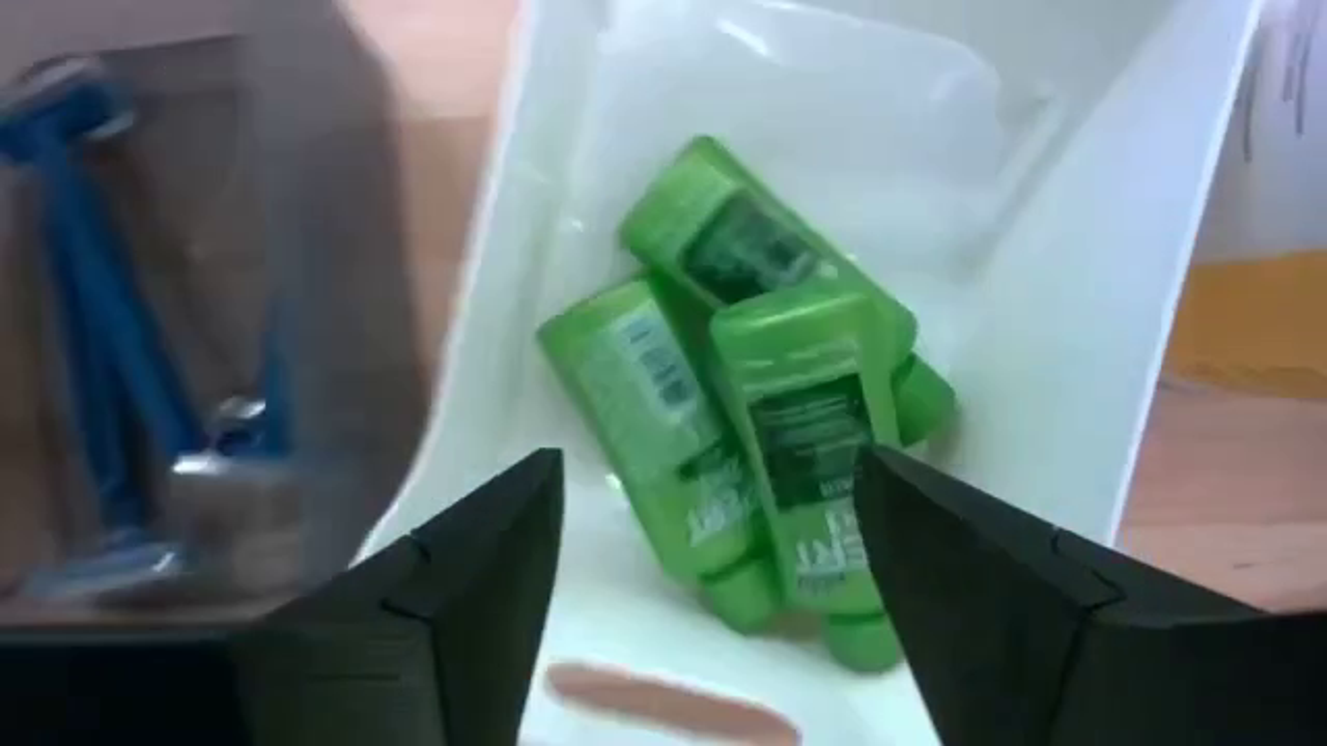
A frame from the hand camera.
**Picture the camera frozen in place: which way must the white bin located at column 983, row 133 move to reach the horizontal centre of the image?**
left

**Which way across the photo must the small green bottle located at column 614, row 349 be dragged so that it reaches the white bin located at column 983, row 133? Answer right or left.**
right

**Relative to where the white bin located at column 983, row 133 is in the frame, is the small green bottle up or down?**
down

